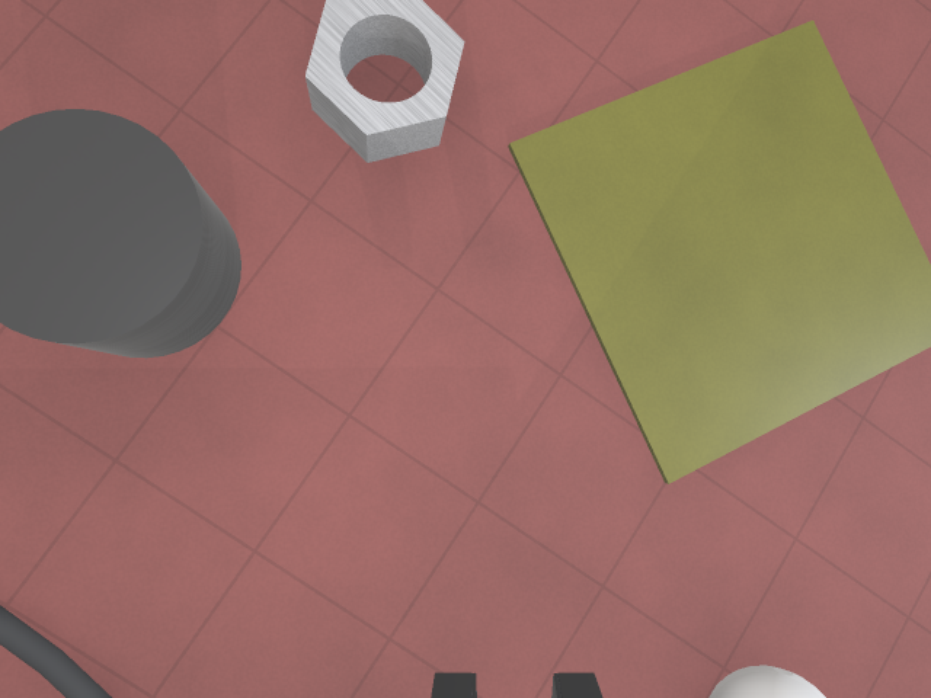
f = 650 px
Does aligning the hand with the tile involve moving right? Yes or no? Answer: yes
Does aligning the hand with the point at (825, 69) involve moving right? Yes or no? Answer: yes
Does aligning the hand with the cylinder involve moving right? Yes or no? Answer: no
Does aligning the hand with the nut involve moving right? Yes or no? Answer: no
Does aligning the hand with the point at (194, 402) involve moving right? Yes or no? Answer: no
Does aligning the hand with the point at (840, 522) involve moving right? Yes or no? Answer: yes
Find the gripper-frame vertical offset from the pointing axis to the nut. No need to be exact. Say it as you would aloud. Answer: up: eleven centimetres
